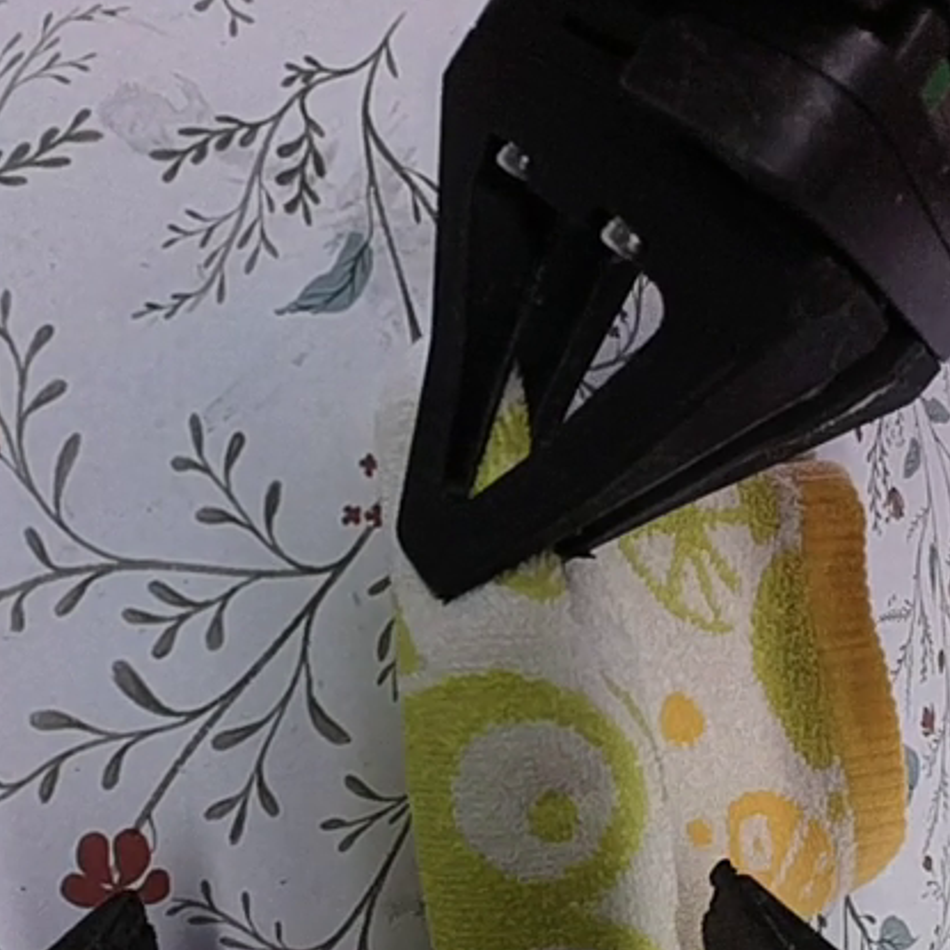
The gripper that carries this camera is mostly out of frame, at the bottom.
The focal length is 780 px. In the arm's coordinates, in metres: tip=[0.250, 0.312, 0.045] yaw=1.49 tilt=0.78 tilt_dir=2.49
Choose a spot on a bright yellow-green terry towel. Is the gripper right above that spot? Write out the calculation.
Bright yellow-green terry towel: at (564, 868)
Where the gripper would land: (325, 868)
Gap right in the image ≈ 0.021 m
Gap up in the image ≈ 0.006 m
Image right, in the arm's axes = (cos(yaw), sin(yaw)) = (cos(1.49), sin(1.49)) = (0.081, 0.997)
Image up, in the arm's axes = (-sin(yaw), cos(yaw)) = (-0.997, 0.081)
Move = gap right · image right + gap up · image up = 0.021 · (0.081, 0.997) + 0.006 · (-0.997, 0.081) = (-0.004, 0.021) m
New position = tip + move = (0.250, 0.312) + (-0.004, 0.021) = (0.246, 0.333) m
Length of the move = √((-0.004)² + 0.021²) = 0.021 m
Lined up (within 0.02 m)? 0.021 ≥ 0.02, so no
